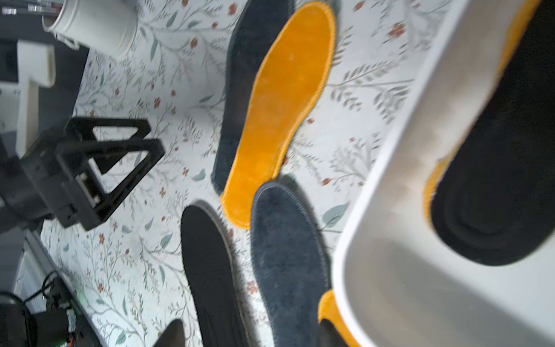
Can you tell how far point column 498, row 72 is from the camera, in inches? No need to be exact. Close to 9 inches.
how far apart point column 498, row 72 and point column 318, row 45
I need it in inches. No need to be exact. About 6 inches apart.
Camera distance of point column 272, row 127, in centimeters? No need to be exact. Approximately 31 centimeters.
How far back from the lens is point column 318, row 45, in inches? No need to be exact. 12 inches.
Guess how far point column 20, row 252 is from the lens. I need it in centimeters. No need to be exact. The depth is 67 centimeters.
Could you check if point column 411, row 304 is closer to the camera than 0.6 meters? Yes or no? Yes.
